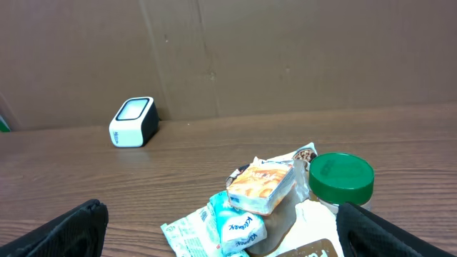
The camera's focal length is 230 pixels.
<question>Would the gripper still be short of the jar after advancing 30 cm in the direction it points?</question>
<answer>no</answer>
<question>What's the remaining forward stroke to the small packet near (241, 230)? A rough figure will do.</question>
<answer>roughly 10 cm</answer>
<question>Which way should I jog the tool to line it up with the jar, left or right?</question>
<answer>right</answer>
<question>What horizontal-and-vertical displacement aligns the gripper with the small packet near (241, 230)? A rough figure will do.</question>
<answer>1 cm right / 12 cm down</answer>
